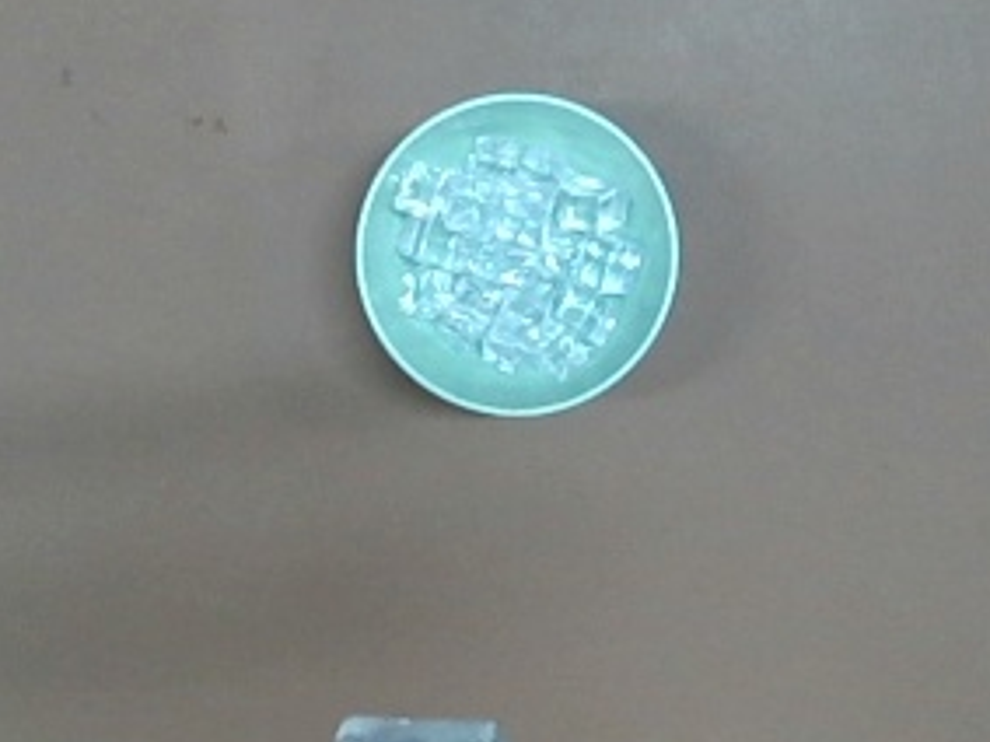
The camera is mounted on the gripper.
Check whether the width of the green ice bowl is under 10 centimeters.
No.
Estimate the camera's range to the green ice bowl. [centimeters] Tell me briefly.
Approximately 59.0 centimeters.
